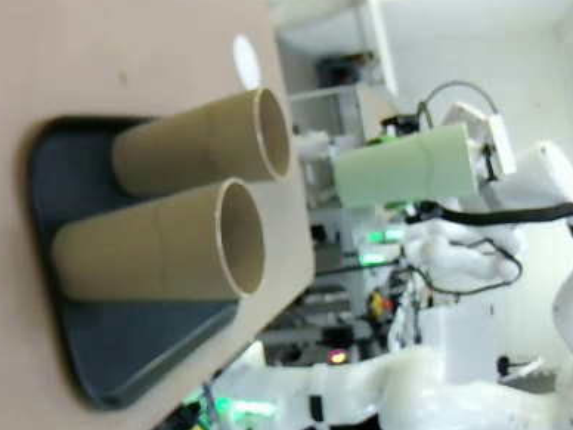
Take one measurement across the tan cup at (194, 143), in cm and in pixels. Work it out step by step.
Actual span ≈ 17.0 cm
Edge pixels: (112, 154), (288, 131)
Span in pixels = √((288 - 112)² + (154 - 131)²) = 177 px
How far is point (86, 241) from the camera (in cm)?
39.9
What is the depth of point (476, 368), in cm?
229.2
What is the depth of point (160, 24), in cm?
61.0
